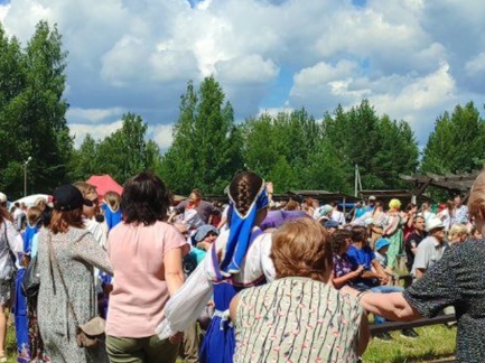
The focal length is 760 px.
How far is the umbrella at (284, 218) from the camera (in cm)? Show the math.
Opposite edges: (259, 226), (305, 212)
Physical size ≈ 32.8 cm
Apparent size = √((305 - 259)² + (226 - 212)²) = 48 px
Distance = focal length × physical size / apparent size = 760 × 32.8 / 48 = 519.3 cm
